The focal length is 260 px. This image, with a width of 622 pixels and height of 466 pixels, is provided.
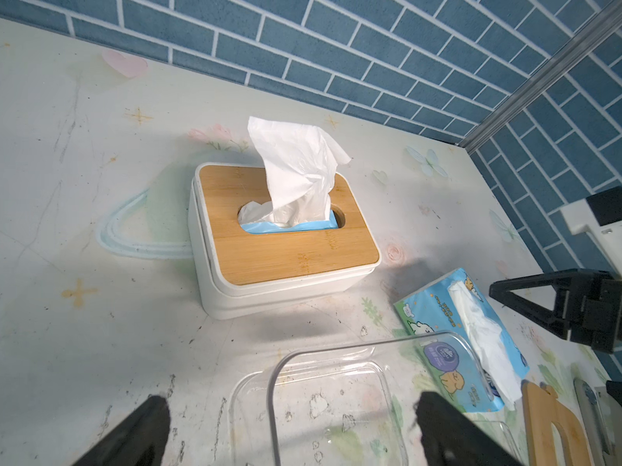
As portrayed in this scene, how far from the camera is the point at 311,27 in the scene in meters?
0.44

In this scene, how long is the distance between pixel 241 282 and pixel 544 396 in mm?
485

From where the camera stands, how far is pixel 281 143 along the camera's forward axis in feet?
0.61

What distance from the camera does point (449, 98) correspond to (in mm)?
641

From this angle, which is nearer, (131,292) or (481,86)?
(131,292)

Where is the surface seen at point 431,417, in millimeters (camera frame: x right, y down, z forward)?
(38, 55, 82)

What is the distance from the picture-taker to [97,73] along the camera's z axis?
31.9 centimetres

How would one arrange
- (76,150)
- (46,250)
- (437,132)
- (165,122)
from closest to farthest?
(46,250)
(76,150)
(165,122)
(437,132)

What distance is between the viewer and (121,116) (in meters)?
0.30

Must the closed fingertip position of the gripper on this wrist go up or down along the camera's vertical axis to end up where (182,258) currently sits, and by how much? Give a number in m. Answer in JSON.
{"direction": "up", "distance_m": 0.031}

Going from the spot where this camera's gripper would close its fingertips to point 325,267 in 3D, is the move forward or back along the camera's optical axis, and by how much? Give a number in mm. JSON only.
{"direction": "forward", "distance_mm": 147}

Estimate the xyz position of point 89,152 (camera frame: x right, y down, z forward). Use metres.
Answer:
(-0.233, -0.079, 0.264)

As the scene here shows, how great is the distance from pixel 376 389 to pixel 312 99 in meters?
0.49

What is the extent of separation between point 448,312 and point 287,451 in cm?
21.4

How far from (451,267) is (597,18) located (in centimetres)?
55.7

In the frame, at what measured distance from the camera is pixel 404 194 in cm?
50.8

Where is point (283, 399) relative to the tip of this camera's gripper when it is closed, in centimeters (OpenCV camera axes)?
(-1.9, 8.8, 14.0)

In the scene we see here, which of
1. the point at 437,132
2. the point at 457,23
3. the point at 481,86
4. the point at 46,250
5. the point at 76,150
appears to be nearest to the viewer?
the point at 46,250

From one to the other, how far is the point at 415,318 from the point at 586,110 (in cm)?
62.5

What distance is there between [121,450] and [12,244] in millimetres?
241

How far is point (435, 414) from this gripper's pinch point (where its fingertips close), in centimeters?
4.6

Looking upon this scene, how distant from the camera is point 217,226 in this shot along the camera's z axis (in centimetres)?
20.9

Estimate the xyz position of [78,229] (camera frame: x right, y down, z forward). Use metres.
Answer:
(-0.211, -0.003, 0.223)

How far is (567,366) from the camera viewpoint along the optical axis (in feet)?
1.57

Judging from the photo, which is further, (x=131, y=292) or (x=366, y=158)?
(x=366, y=158)

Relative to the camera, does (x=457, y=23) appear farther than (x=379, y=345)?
Yes

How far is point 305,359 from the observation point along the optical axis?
0.26 meters
